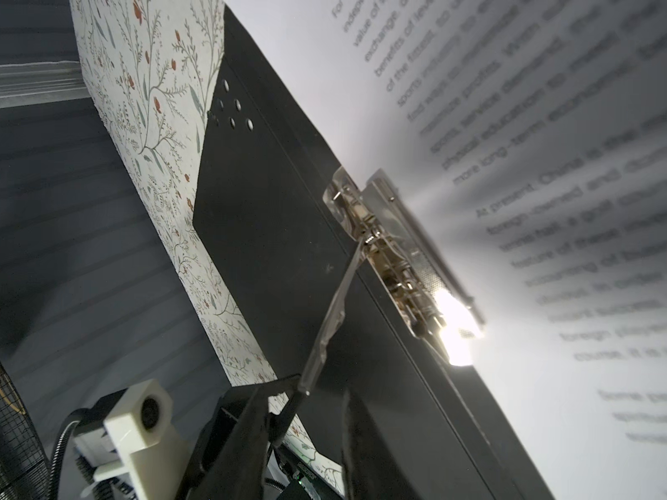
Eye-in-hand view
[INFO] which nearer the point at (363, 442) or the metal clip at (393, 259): The point at (363, 442).
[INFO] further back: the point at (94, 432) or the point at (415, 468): The point at (415, 468).
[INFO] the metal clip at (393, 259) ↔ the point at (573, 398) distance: 77 mm.
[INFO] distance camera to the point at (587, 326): 97 mm.
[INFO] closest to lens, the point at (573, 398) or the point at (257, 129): The point at (573, 398).
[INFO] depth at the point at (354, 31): 106 mm.
